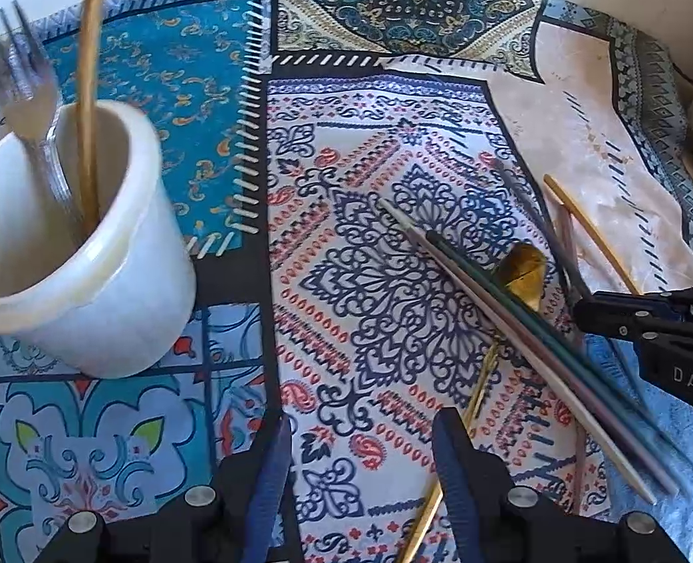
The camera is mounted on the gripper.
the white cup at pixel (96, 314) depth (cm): 11.1
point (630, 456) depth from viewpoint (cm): 16.4
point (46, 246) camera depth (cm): 13.2
